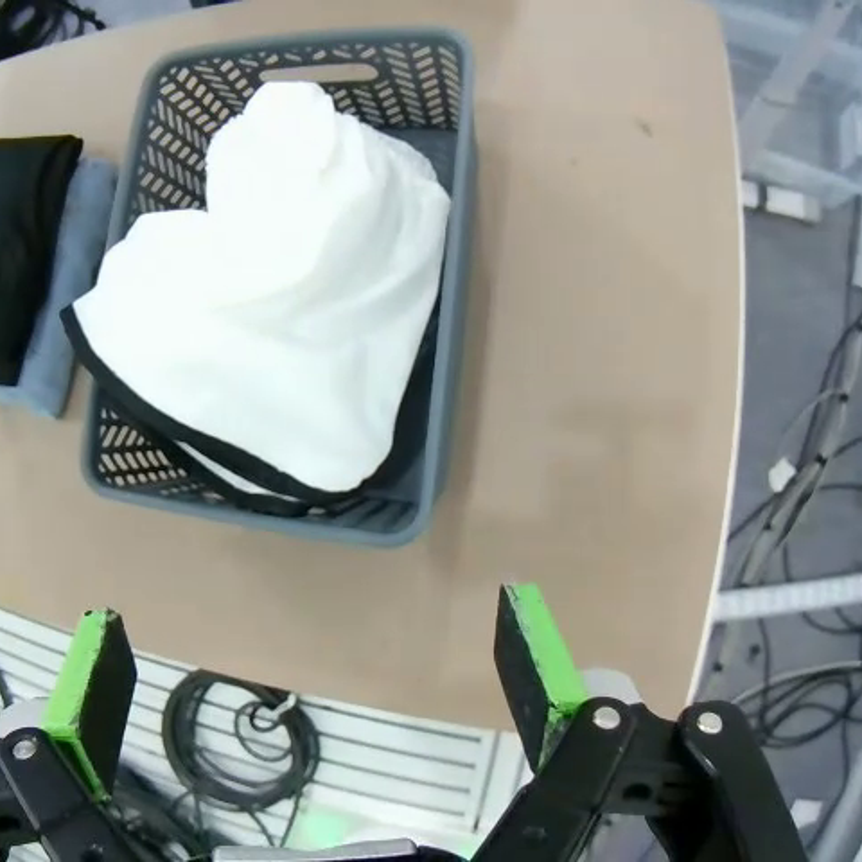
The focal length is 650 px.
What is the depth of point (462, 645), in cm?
45.1
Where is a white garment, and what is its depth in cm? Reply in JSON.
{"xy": [264, 315], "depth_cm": 33.2}
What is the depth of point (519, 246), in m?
0.44
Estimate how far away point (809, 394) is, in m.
1.12
